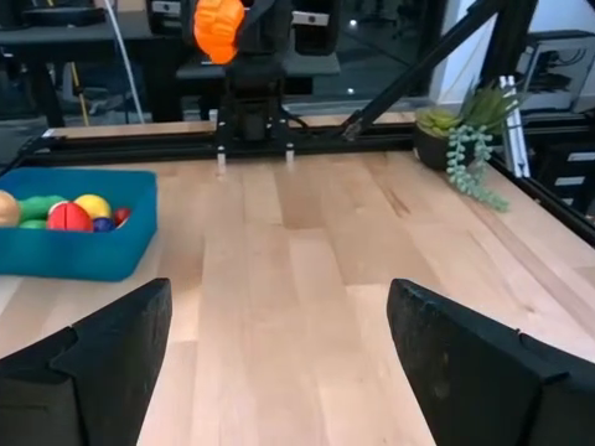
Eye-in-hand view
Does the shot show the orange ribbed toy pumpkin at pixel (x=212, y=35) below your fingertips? no
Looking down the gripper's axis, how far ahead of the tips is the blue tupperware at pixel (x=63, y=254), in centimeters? approximately 25.7 centimeters
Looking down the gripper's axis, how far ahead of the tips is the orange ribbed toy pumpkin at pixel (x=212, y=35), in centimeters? approximately 26.2 centimeters
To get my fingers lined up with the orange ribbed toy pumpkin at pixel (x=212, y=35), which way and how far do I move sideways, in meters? left 0.038 meters
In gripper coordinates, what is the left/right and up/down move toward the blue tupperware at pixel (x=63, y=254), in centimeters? left 18.7 centimeters and down 10.2 centimeters
